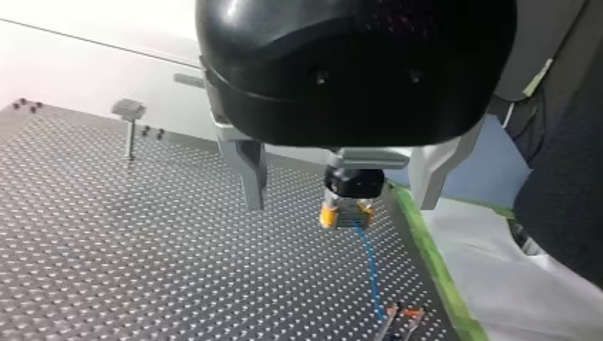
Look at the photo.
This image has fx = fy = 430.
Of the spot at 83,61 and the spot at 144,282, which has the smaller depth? The spot at 144,282
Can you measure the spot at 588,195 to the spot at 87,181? Around 0.944 m
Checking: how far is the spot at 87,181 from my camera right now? Around 0.698 m
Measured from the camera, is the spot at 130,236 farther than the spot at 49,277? Yep
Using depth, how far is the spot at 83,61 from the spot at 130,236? Around 0.866 m
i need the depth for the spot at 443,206 Around 1.012 m
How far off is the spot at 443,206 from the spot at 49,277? Around 0.801 m
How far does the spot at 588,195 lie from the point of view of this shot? Around 0.882 m
